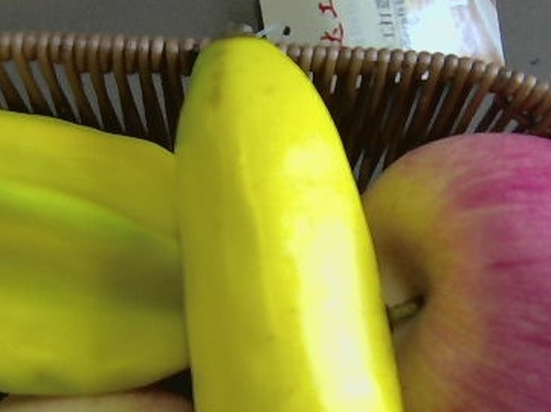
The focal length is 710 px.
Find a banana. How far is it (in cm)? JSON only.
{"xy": [295, 386], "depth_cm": 12.2}
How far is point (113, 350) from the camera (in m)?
0.16
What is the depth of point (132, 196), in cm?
15.8
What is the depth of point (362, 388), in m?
0.13
